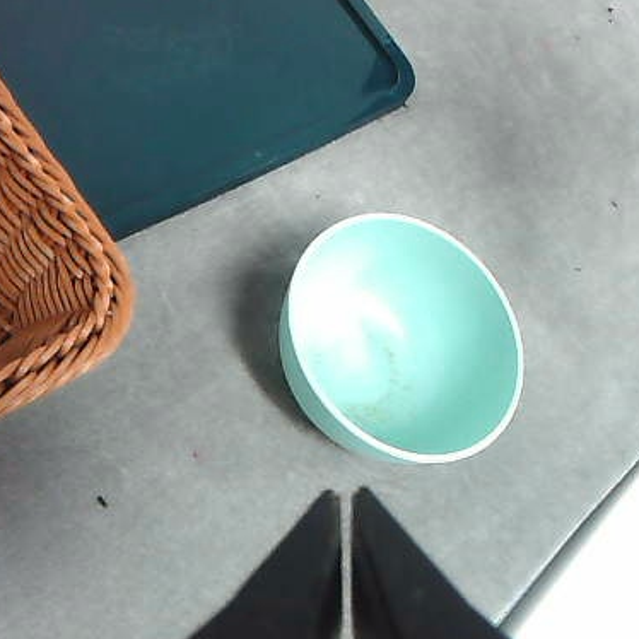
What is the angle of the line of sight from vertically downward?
around 34°
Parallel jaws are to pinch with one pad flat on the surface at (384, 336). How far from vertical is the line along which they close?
around 1°
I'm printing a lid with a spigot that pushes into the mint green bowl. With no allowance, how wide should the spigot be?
around 4.6 inches
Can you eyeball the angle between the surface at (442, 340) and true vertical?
around 38°
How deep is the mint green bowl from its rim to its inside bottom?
around 1.8 inches
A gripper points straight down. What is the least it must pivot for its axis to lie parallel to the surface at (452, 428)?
around 28°
